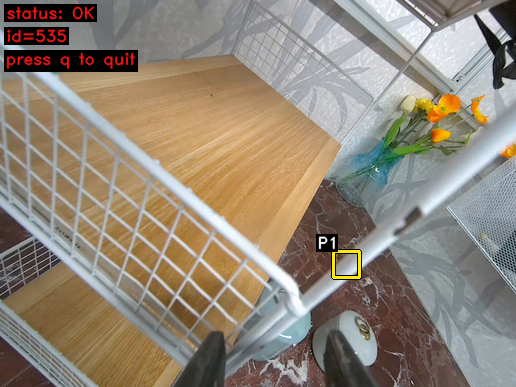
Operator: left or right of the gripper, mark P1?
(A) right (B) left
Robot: A
